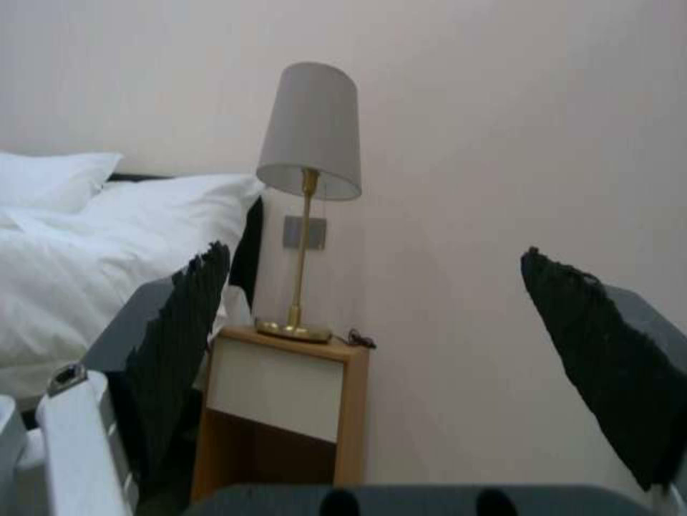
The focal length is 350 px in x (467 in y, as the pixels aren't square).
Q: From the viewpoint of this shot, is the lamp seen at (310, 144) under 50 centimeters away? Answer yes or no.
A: No.
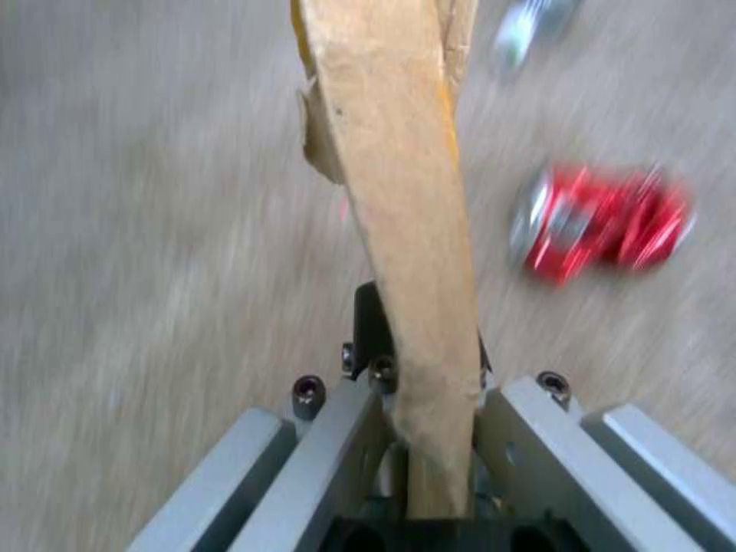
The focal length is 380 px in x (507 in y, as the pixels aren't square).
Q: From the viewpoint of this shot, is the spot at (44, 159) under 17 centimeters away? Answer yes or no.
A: No.
